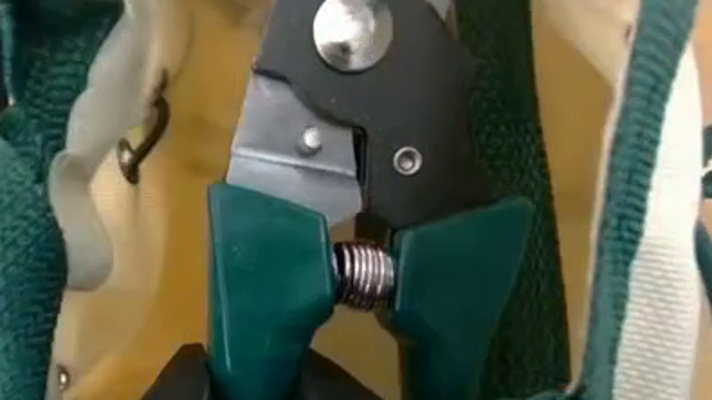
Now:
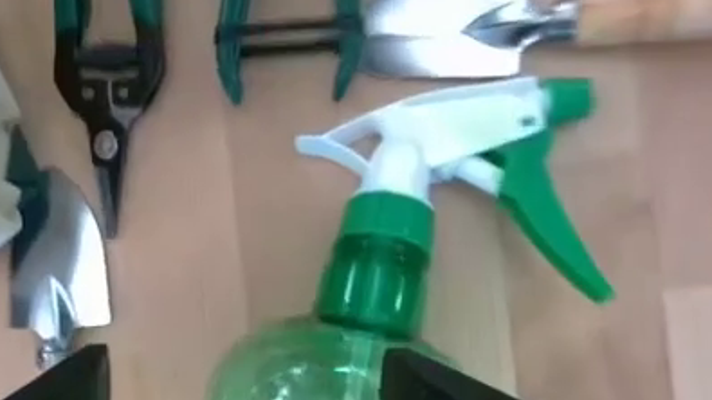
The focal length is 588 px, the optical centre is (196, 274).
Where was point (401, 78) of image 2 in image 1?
out of view
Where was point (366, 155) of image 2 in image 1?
out of view
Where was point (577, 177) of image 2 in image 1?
out of view
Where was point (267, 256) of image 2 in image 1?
out of view
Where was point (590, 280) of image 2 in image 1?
out of view
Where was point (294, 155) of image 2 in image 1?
out of view
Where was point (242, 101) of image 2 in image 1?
out of view
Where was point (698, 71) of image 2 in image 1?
out of view
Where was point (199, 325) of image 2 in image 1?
out of view
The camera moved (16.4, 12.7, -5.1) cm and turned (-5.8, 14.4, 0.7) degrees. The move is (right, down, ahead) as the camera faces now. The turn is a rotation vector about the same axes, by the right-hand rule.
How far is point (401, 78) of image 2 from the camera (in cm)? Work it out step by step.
In image 1: out of view, so can't triangulate
Depth ~ 21.0 cm
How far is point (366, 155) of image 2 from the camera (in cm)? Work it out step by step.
In image 1: out of view, so can't triangulate
Depth ~ 21.3 cm
